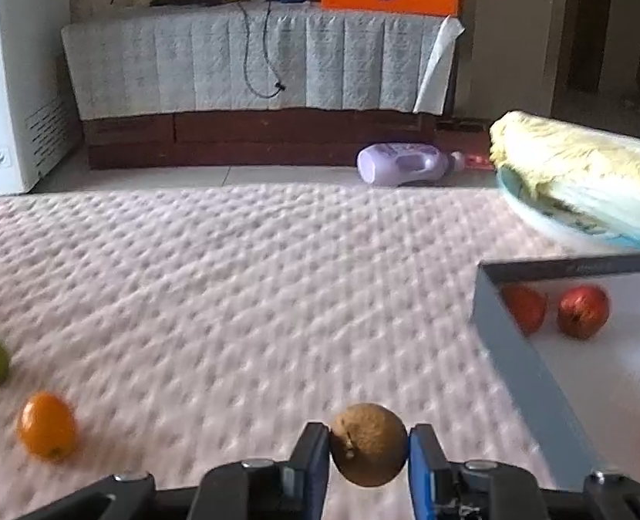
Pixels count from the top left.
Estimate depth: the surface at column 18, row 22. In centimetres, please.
147.7 centimetres
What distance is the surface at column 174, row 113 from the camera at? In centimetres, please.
175.2 centimetres
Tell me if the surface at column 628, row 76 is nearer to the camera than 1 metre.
nope
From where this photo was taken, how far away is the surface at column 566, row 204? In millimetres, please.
483 millimetres
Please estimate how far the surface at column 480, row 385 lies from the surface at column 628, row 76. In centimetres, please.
354.5 centimetres
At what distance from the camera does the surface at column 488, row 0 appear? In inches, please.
73.9 inches
